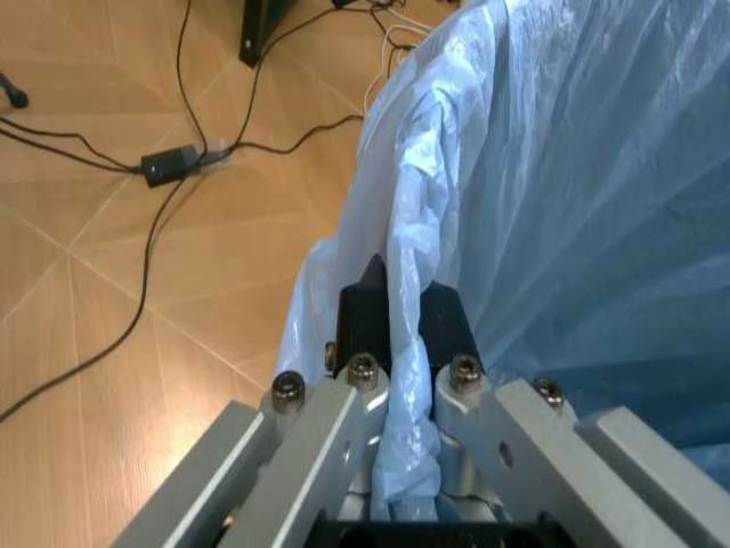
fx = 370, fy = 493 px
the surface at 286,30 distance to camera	126.6 cm
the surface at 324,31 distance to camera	134.1 cm
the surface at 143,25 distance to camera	104.5 cm
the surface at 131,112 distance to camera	93.0 cm
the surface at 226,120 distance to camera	103.1 cm
